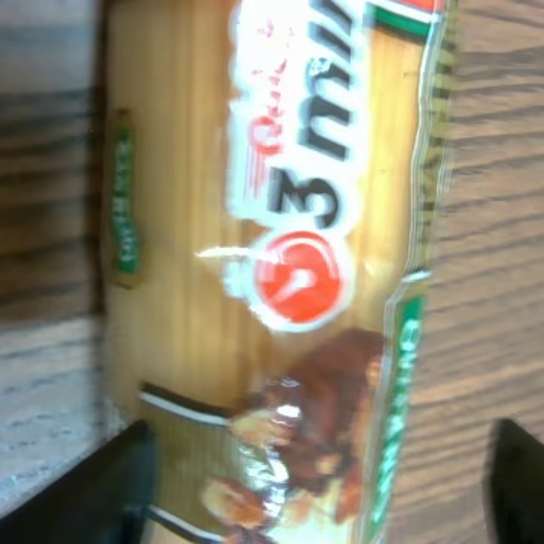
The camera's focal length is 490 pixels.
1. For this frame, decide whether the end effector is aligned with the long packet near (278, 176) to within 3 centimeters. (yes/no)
No.
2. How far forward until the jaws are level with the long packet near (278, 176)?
0.3 inches.
